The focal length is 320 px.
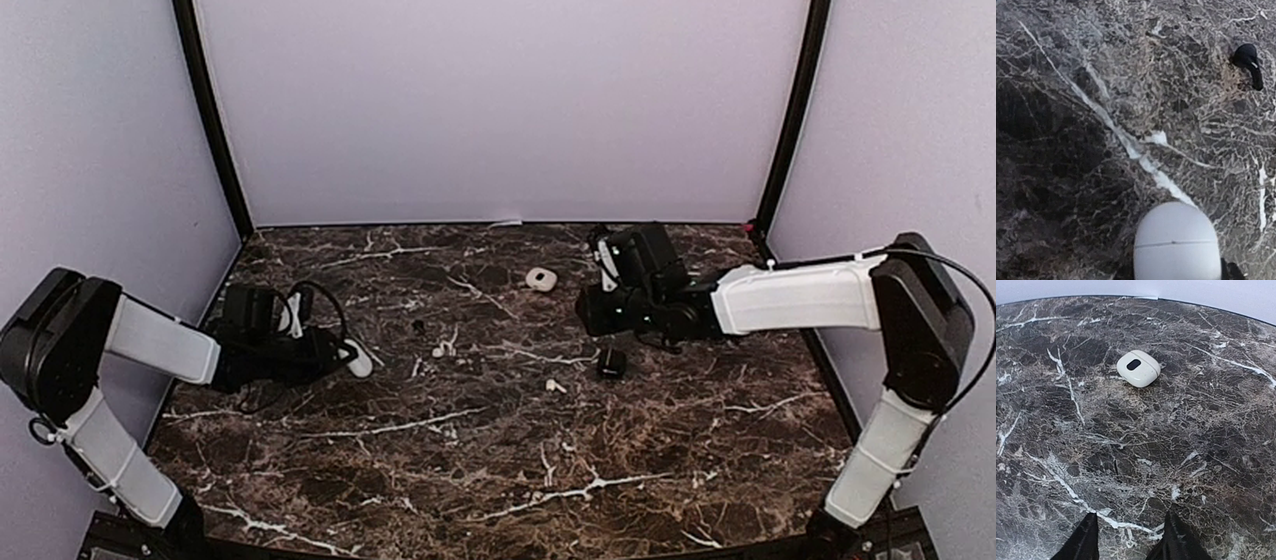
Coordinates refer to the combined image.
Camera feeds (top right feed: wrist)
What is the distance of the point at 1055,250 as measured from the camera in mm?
113

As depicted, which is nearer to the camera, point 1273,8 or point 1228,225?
point 1228,225

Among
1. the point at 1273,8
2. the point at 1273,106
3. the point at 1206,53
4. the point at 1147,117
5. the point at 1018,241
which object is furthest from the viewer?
the point at 1273,8

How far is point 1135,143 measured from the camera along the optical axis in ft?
0.454

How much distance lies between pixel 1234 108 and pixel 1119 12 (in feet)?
0.278

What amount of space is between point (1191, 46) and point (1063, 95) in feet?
0.259

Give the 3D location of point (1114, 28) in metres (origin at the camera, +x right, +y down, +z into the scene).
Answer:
(-0.010, -0.050, 0.140)

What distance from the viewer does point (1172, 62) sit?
15.7 cm

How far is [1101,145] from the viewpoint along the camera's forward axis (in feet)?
0.425

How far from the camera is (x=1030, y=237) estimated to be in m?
0.108

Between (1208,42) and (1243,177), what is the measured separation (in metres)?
0.079

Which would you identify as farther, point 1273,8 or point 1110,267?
point 1273,8

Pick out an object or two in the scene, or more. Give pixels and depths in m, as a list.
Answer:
- black earbud (1249, 62): 0.176 m
- closed white pebble-shaped charging case (1177, 261): 0.089 m

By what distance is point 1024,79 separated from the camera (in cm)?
11.5

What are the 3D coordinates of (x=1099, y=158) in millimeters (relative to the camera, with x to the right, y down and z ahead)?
(-14, 7, 128)

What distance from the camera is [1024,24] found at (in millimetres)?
117

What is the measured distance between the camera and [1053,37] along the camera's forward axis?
12.3 centimetres

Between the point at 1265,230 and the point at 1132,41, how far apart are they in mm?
133
